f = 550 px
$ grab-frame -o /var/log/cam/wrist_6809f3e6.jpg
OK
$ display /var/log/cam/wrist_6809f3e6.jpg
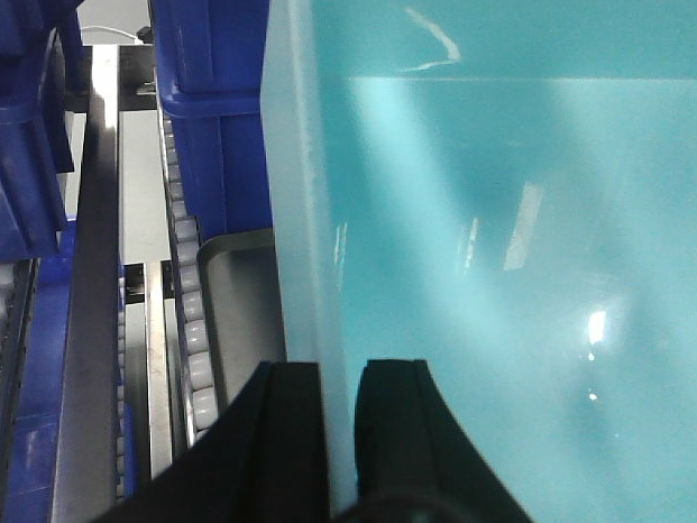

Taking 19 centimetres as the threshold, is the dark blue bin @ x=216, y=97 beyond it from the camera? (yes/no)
yes
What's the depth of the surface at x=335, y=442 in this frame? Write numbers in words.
nine centimetres
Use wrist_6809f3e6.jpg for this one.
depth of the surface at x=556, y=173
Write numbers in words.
twenty-three centimetres
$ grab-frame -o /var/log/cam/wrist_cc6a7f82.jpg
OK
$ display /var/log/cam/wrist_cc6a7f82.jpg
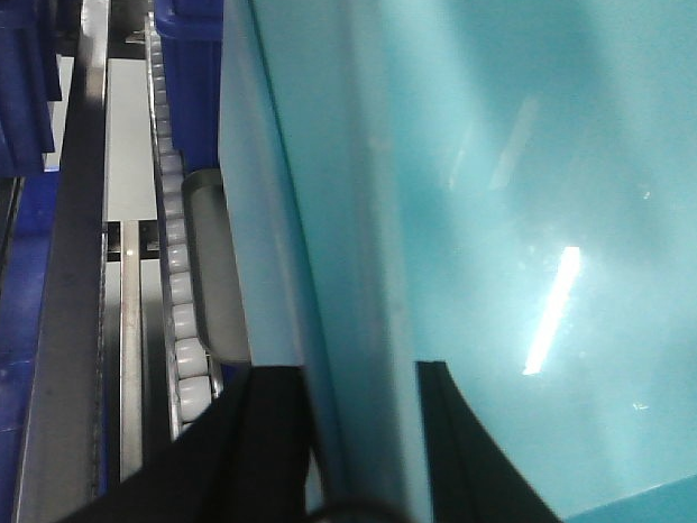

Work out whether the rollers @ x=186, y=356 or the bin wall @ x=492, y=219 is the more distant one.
the rollers
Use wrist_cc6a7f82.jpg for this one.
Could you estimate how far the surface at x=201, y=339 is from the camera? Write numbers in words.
forty-four centimetres
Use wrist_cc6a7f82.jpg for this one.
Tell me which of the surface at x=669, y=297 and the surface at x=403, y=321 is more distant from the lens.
the surface at x=669, y=297
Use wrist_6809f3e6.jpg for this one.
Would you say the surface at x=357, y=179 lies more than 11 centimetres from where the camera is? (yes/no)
yes
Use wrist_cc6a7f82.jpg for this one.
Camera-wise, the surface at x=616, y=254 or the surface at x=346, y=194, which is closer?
the surface at x=346, y=194
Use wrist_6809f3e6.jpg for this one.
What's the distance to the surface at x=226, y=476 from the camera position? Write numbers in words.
eight centimetres
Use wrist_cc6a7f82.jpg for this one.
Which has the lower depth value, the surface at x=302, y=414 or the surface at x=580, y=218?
the surface at x=302, y=414
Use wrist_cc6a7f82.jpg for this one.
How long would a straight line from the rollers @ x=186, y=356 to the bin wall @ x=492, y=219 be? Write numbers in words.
thirty-one centimetres
